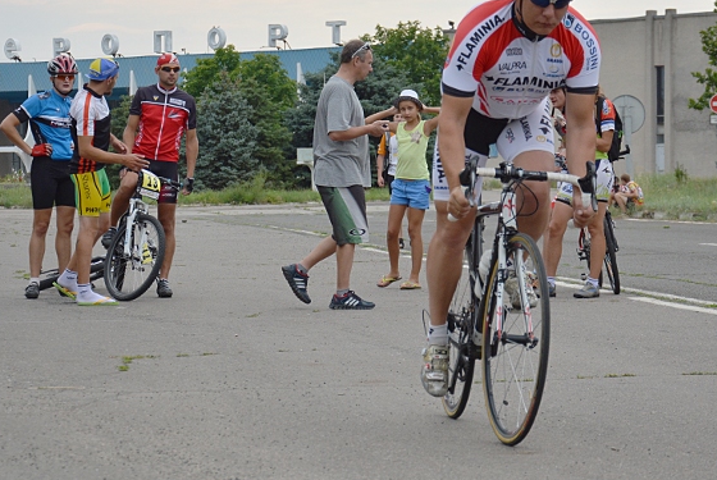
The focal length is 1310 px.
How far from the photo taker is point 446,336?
599 centimetres

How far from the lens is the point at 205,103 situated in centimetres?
6640

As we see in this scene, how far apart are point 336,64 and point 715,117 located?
85.1ft

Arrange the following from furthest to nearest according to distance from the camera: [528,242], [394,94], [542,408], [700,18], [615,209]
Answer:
[700,18]
[394,94]
[615,209]
[542,408]
[528,242]

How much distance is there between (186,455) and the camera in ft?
17.0

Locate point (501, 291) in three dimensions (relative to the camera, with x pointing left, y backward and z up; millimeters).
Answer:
(-583, -5342, -209)

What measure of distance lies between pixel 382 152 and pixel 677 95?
204 ft

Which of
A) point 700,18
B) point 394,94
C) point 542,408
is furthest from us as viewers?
point 700,18

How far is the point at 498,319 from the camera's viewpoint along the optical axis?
5.35 metres

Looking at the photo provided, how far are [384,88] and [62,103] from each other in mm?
48935

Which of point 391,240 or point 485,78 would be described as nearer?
point 485,78

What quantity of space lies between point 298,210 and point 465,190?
3236 cm

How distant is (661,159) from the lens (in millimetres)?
78165

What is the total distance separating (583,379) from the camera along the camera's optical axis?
7.05 metres

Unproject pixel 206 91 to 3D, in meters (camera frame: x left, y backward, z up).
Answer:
(7.85, -68.03, 7.69)

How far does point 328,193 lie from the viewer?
434 inches

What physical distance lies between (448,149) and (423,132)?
7375mm

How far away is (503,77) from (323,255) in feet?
18.9

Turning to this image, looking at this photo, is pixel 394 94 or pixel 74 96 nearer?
pixel 74 96

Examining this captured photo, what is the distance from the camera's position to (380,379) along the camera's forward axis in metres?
7.12

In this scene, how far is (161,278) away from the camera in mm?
11895

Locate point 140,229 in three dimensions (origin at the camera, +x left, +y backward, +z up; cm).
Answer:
(191, -1151, 9)
